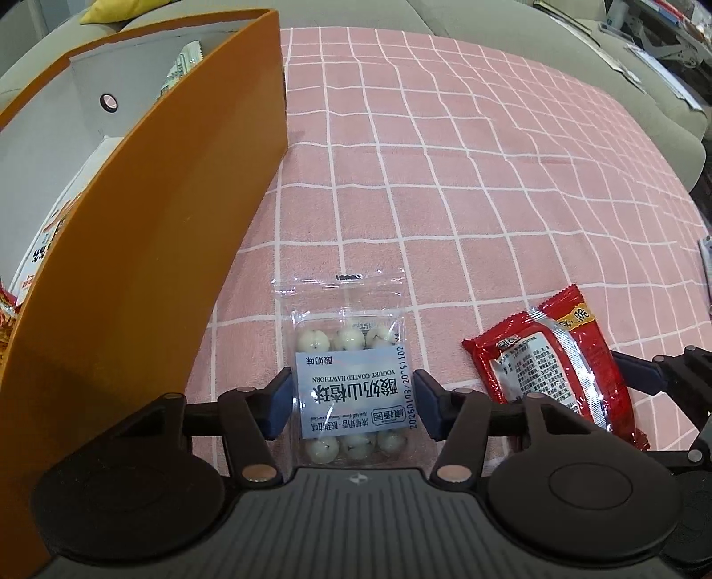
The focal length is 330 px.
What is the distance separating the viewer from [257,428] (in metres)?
0.078

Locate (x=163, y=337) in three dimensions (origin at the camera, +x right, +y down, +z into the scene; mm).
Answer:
(-83, 17, 124)

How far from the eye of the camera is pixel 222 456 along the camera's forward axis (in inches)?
5.44

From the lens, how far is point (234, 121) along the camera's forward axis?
13.6 cm

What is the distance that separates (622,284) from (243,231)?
28.1 cm

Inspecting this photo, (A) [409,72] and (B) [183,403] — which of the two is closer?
(B) [183,403]

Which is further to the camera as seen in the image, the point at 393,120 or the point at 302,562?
the point at 393,120

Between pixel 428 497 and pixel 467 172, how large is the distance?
233mm

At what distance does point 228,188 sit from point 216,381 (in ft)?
0.324

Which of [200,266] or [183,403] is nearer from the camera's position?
[183,403]

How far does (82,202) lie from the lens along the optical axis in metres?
0.064

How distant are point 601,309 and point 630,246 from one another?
95 millimetres

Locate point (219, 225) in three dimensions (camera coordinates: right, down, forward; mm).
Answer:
(-70, -37, 155)

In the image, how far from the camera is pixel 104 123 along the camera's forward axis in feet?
0.694

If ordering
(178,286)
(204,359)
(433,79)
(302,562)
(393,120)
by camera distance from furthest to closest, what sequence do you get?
(433,79), (393,120), (204,359), (178,286), (302,562)

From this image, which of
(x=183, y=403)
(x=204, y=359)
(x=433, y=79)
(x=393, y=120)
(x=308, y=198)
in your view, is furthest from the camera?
(x=433, y=79)

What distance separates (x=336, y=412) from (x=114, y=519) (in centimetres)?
10.5

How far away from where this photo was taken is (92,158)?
0.716 ft

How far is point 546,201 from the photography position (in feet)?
0.747

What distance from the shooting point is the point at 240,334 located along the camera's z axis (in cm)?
16.8

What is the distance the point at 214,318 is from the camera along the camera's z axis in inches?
6.72

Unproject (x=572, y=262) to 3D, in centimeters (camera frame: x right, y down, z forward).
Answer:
(15.6, -2.6, 20.4)

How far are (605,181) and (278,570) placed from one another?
0.377m
